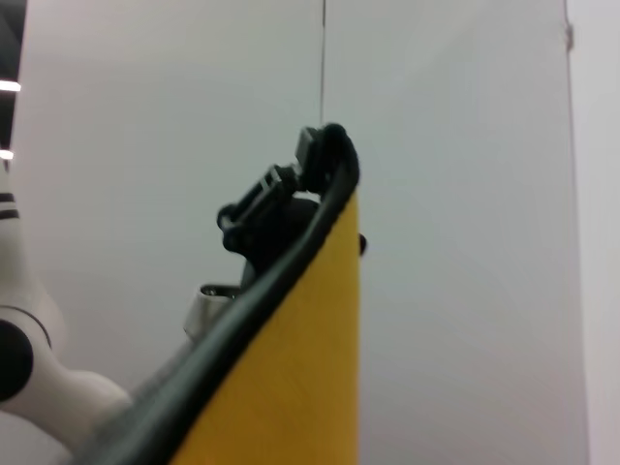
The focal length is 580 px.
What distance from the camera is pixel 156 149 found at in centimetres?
77.0

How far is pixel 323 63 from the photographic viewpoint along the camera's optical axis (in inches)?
32.49

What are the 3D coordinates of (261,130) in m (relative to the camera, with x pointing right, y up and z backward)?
(-0.075, 0.141, -0.797)

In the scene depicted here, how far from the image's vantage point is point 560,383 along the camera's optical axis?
2.661 feet

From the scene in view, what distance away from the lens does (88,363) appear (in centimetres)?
71.1

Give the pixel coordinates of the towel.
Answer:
(291,379)

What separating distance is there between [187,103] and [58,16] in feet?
0.65

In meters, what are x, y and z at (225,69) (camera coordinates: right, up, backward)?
(-0.124, 0.224, -0.802)

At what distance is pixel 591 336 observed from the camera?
0.83 metres

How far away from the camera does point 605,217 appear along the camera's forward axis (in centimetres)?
82.5

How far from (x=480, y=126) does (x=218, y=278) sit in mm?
433

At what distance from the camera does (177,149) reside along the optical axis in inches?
30.50

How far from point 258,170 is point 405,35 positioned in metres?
0.30

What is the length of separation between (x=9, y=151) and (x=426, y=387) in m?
0.61

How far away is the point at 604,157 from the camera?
2.724 ft
